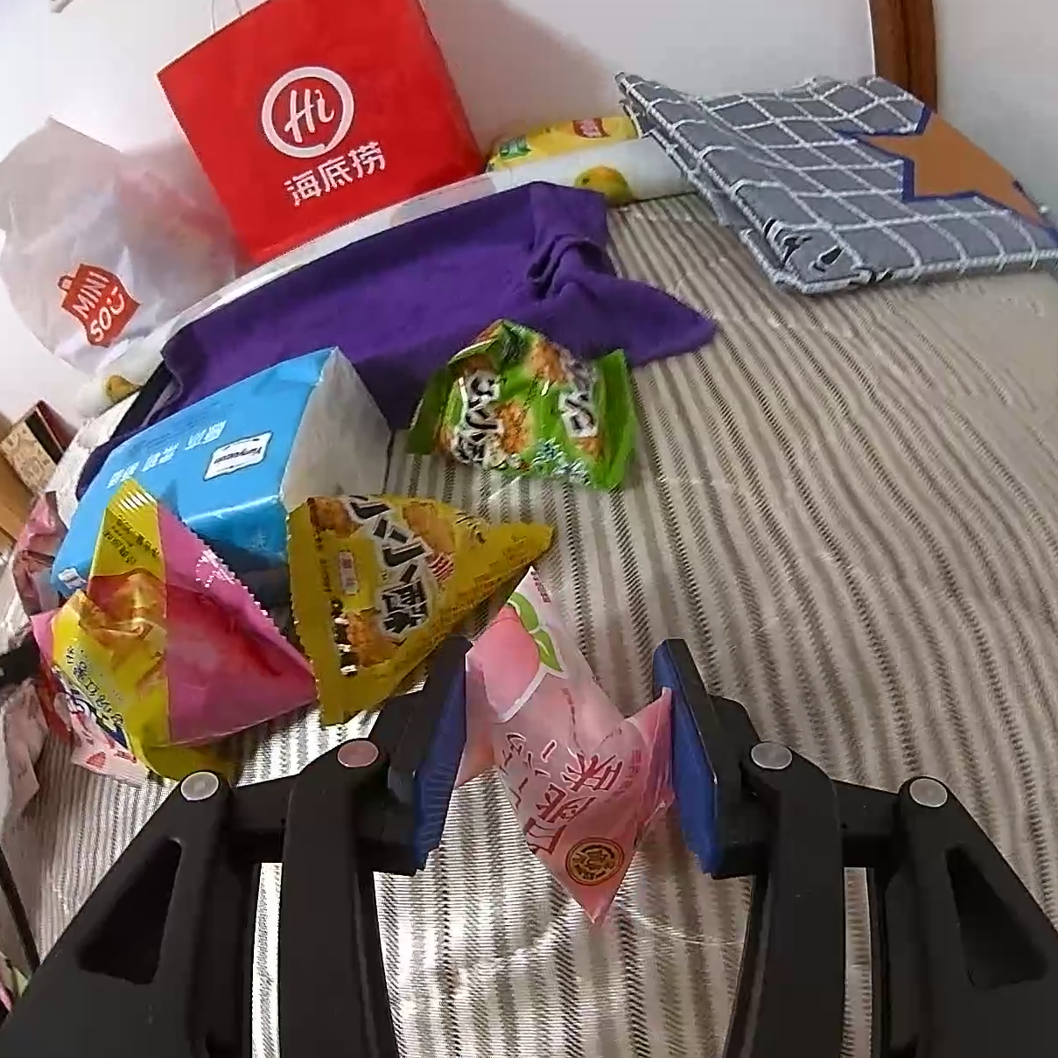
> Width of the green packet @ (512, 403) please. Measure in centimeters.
Roughly 5.1cm
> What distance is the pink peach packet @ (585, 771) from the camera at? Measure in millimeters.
Roughly 92mm
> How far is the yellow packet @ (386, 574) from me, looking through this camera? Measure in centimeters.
Roughly 13.1cm
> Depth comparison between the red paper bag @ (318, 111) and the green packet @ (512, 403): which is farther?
The red paper bag
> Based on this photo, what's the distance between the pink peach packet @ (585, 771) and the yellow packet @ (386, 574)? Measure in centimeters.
Roughly 7.0cm
